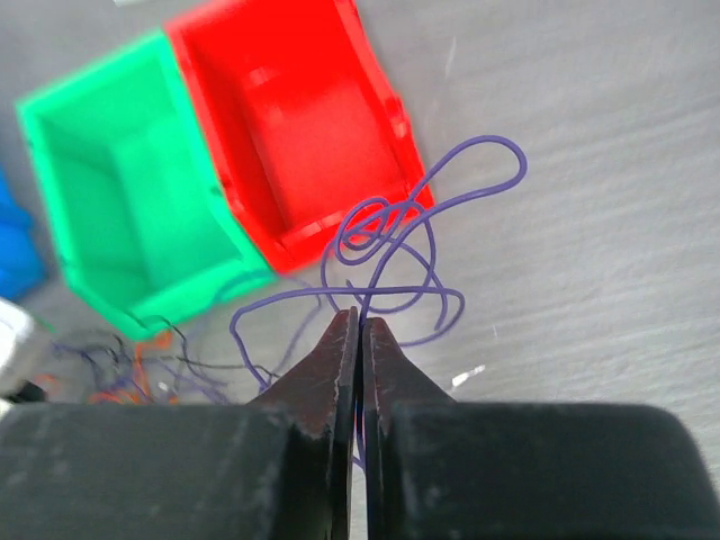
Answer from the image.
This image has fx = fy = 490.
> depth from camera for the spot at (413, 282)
35.9 centimetres
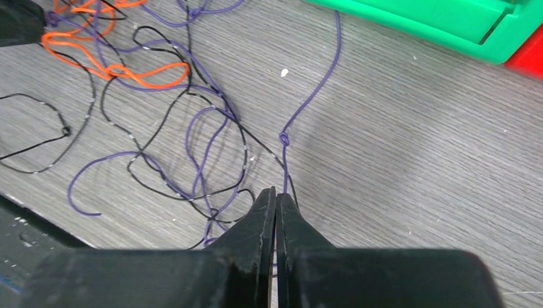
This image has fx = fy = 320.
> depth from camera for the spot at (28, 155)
26.4 centimetres
